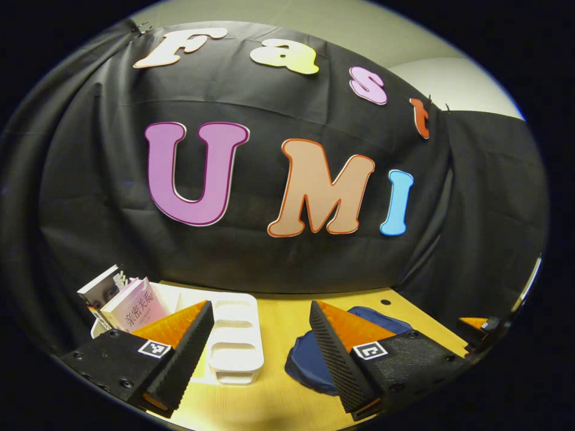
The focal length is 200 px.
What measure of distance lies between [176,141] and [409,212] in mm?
854

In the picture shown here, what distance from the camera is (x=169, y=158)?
40.8cm

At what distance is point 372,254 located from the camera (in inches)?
27.86

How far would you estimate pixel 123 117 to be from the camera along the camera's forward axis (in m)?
0.32

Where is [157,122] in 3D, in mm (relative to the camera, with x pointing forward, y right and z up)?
(371, -339, 292)

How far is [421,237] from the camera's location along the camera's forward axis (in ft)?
2.45

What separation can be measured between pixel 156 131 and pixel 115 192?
0.808 ft

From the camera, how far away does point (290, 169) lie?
486 mm

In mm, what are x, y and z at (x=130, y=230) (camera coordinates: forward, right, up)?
(462, -499, -53)

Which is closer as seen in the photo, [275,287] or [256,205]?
[256,205]

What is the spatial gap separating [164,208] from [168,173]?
0.372ft

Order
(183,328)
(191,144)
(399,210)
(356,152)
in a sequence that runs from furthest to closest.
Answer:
1. (399,210)
2. (356,152)
3. (191,144)
4. (183,328)

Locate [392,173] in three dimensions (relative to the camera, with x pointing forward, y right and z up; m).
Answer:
(0.601, 0.377, 0.168)

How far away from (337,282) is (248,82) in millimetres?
855

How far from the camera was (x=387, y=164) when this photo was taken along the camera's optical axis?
582mm

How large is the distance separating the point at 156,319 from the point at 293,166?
547mm

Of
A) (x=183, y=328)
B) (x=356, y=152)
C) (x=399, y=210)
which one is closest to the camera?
(x=183, y=328)

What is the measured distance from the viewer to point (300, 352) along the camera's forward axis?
0.36m

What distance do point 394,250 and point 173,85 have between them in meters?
1.04

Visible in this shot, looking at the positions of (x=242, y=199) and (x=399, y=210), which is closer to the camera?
(x=242, y=199)

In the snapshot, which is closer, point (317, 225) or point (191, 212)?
point (191, 212)

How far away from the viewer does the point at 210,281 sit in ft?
2.01

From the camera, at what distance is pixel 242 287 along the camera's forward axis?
647 millimetres
